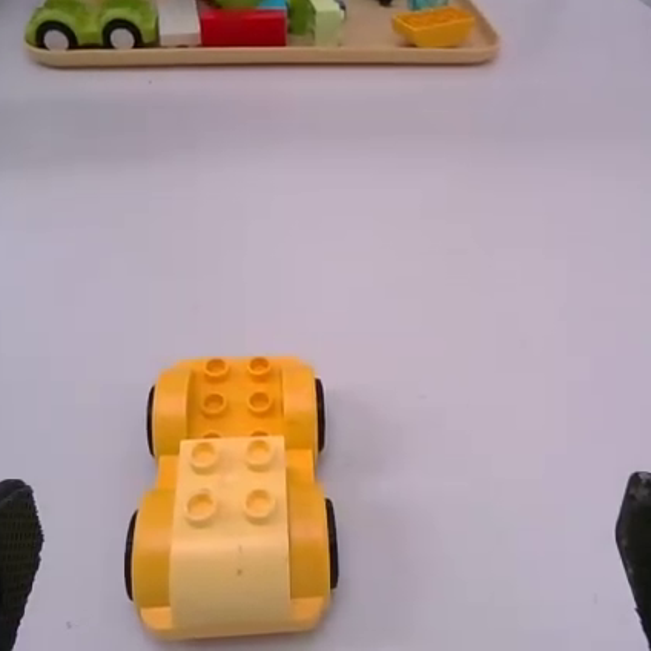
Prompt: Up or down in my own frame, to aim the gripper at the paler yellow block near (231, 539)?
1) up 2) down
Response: 2

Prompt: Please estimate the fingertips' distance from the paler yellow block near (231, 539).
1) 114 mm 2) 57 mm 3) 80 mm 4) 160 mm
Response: 3

